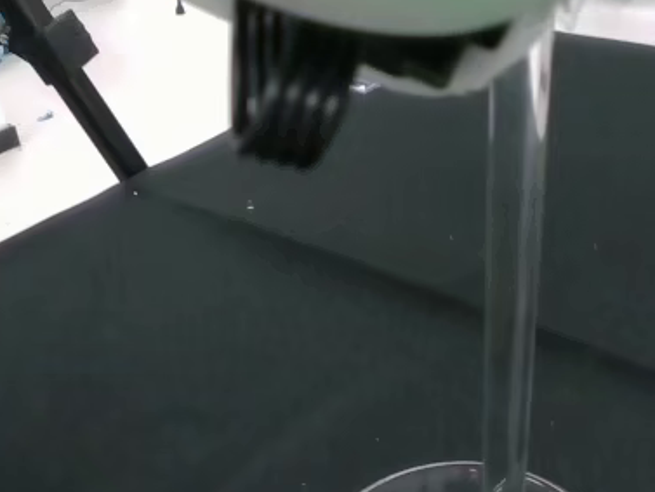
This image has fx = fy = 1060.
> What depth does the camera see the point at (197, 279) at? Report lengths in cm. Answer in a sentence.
Along the camera's viewing axis, the point at (197, 279) is 53.7cm out.
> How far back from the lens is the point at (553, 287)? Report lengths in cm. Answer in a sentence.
The point at (553, 287) has a depth from the camera of 49.7cm.
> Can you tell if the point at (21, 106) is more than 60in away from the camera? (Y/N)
Y
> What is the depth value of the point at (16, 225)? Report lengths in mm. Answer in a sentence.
The z-distance from the camera to the point at (16, 225) is 2232mm.
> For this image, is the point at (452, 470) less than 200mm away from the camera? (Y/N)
N
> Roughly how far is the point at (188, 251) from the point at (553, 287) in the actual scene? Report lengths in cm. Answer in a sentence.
The real-world distance between the point at (188, 251) and the point at (553, 287) is approximately 19.2cm.
